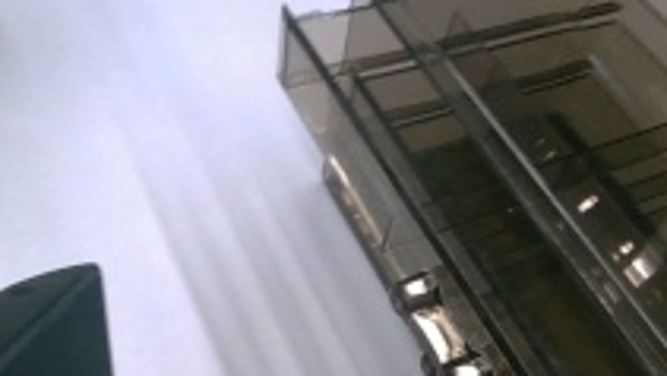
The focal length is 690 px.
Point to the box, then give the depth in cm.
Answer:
(576, 232), 17.5 cm

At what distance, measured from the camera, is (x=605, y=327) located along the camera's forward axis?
0.163 meters

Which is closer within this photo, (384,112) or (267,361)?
(384,112)

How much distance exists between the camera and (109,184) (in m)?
0.295

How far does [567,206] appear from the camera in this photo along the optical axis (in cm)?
18.1

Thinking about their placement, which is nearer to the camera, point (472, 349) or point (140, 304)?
point (472, 349)

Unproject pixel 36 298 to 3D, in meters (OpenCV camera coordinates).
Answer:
(-0.034, 0.013, 0.080)

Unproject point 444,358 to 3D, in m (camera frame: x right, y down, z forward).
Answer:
(0.028, 0.044, 0.172)

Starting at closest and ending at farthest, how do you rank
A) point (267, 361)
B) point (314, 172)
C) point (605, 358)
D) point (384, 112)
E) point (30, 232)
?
point (605, 358)
point (384, 112)
point (267, 361)
point (30, 232)
point (314, 172)

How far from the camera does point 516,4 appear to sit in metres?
0.261

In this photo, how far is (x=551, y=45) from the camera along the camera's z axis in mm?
288

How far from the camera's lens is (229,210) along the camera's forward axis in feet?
0.965

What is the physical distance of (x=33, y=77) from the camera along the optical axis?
0.330 meters

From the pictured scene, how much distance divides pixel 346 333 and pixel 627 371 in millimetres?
124

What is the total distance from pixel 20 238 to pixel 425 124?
16.7 cm

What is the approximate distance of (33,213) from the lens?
0.282m

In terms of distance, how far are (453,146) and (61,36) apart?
0.757ft

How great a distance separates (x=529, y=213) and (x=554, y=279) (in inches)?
0.73
